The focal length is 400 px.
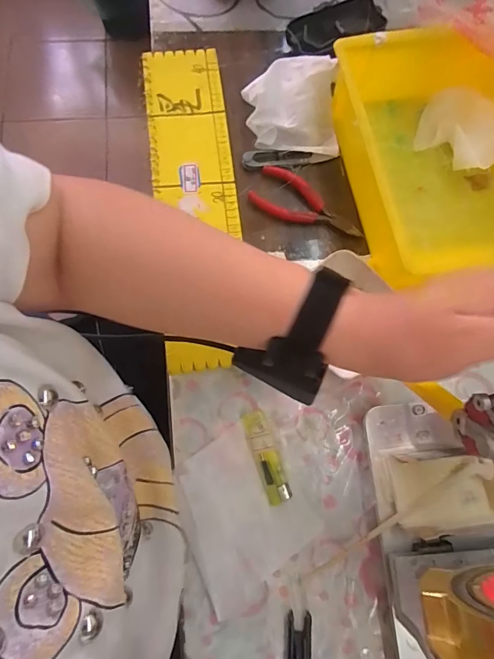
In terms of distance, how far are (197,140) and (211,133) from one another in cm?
1.7

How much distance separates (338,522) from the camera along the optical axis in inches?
12.96

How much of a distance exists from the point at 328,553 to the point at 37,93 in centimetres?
168.6

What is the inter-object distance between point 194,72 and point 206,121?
6.2cm

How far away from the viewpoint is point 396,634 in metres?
0.30

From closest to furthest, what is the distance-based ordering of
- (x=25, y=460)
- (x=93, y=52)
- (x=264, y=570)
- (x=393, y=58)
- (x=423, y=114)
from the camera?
(x=25, y=460) < (x=264, y=570) < (x=393, y=58) < (x=423, y=114) < (x=93, y=52)

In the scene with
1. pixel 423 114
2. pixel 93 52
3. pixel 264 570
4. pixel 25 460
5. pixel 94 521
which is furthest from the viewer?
pixel 93 52

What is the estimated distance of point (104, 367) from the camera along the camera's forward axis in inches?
13.04

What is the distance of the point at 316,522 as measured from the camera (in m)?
0.33

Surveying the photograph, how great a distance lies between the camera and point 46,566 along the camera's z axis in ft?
0.66

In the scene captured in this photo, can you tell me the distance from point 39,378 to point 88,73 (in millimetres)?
1505

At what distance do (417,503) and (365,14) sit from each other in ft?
1.64

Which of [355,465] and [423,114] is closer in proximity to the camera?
[355,465]

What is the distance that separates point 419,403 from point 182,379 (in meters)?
0.21

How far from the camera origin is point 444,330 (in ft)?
0.68

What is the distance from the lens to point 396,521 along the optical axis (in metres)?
0.31

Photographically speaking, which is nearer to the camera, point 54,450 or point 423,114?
point 54,450

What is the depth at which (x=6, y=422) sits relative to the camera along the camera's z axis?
19.3 centimetres

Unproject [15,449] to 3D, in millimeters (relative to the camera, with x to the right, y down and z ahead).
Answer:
(-111, 58, 191)

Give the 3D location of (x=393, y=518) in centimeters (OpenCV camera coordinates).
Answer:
(11.4, 14.6, 30.7)

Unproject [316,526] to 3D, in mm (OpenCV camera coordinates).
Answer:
(57, 163, 328)

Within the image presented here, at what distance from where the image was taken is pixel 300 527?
32.6 cm

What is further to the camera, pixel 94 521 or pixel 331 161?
pixel 331 161
